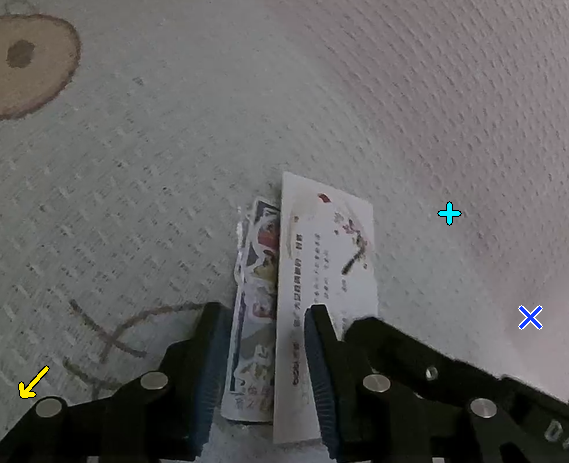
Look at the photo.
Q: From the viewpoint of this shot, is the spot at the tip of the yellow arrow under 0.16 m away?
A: Yes
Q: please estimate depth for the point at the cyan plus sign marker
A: 0.223 m
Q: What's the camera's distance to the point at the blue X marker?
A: 0.274 m
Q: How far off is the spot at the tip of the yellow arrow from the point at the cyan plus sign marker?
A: 0.245 m
